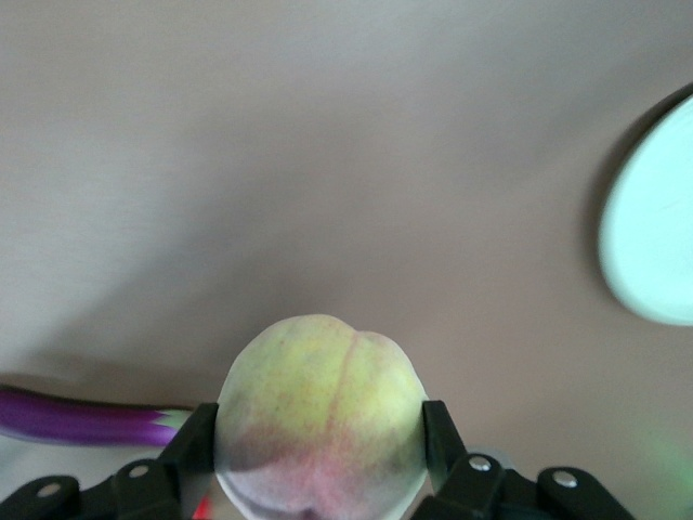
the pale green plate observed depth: 36.8 centimetres.
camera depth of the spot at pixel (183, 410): 43.9 centimetres.
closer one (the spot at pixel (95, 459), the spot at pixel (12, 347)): The spot at pixel (12, 347).
